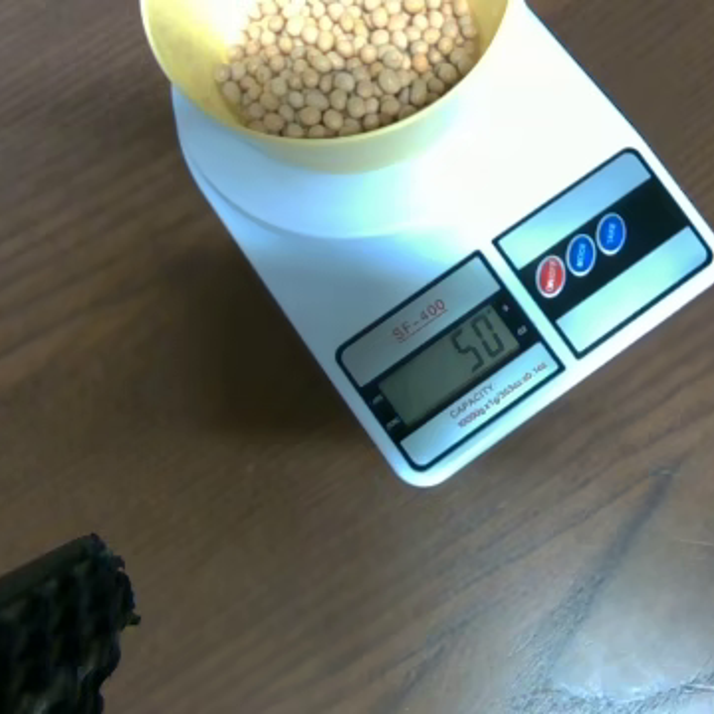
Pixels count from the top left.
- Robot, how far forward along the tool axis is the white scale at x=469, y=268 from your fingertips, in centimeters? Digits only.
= 16.2
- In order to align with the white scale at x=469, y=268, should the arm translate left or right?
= right
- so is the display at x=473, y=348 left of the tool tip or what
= No
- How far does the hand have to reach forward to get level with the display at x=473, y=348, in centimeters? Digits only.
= 14.7
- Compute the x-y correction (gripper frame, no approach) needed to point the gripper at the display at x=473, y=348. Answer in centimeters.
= right by 1.6; down by 3.0
